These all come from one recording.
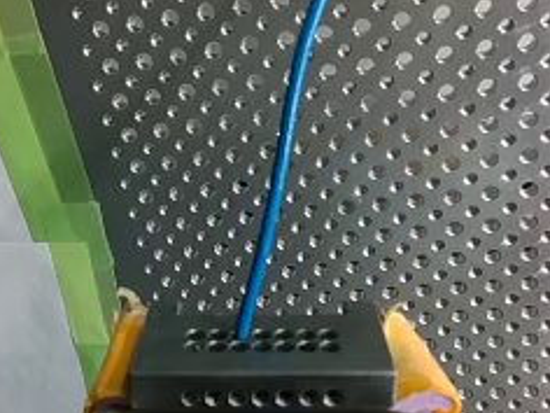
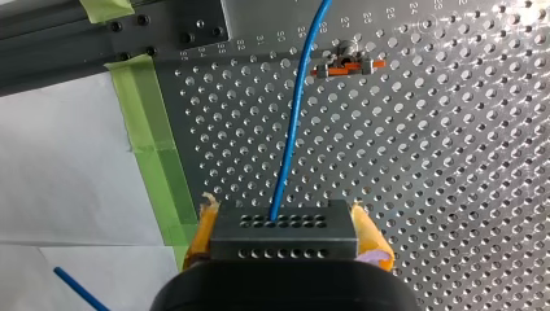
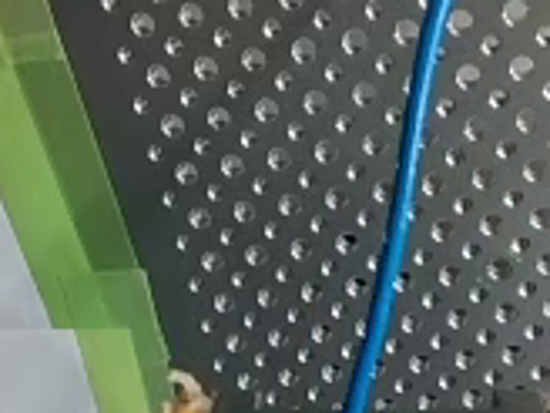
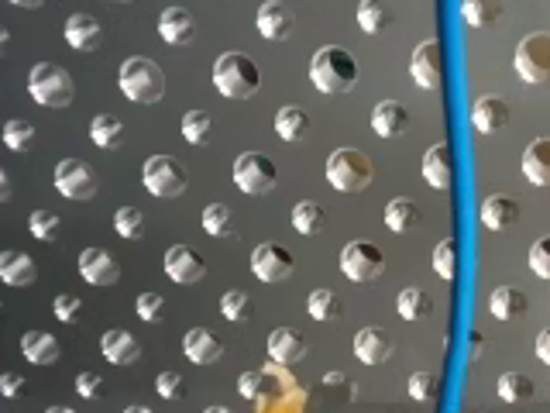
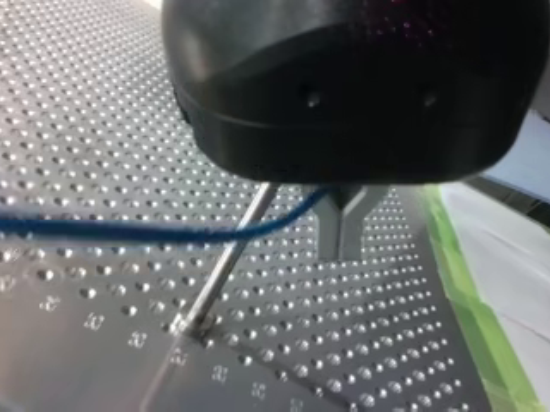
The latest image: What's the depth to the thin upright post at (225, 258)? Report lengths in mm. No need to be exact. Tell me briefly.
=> The thin upright post at (225, 258) sits 240mm from the camera.
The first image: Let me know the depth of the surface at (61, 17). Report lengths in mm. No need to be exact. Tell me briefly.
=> The distance from the camera to the surface at (61, 17) is 386mm.
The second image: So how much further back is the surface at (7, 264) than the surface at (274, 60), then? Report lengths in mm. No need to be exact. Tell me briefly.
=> The extra depth of the surface at (7, 264) over the surface at (274, 60) is 158mm.
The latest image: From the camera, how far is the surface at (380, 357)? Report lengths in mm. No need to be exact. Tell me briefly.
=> In camera coordinates, the surface at (380, 357) has a depth of 309mm.
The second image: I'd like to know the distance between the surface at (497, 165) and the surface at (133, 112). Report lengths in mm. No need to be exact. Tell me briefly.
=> The 3D distance between the surface at (497, 165) and the surface at (133, 112) comes to 370mm.
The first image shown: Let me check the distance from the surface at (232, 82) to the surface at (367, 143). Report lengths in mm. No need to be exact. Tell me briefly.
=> As the crow flies, the surface at (232, 82) to the surface at (367, 143) is 83mm.
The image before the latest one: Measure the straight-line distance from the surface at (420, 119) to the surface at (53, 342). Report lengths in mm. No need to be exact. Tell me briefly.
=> As the crow flies, the surface at (420, 119) to the surface at (53, 342) is 105mm.
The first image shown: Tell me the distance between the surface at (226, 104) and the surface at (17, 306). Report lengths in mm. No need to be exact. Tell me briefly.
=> The actual distance between the surface at (226, 104) and the surface at (17, 306) is close to 214mm.
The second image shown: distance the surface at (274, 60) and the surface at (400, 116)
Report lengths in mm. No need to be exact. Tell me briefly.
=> The vector from the surface at (274, 60) to the surface at (400, 116) has a length of 132mm.
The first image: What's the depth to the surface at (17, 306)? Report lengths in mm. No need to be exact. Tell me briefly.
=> From the lens, the surface at (17, 306) is about 478mm away.
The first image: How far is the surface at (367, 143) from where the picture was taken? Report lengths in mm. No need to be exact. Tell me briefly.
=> The surface at (367, 143) has a depth from the camera of 398mm.
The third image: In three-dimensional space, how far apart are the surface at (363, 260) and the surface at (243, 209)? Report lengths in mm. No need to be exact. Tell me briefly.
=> distance from the surface at (363, 260) to the surface at (243, 209) is roughly 55mm
